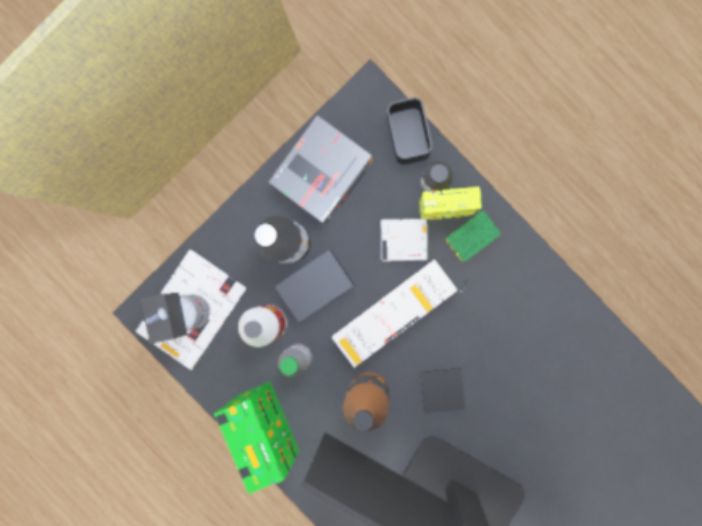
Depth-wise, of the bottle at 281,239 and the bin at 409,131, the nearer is the bottle.
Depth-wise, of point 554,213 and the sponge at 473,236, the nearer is the sponge at 473,236.
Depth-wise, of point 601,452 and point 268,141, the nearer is point 601,452.
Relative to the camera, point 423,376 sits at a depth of 1.49 meters.
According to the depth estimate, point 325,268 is 1.48 meters from the camera.
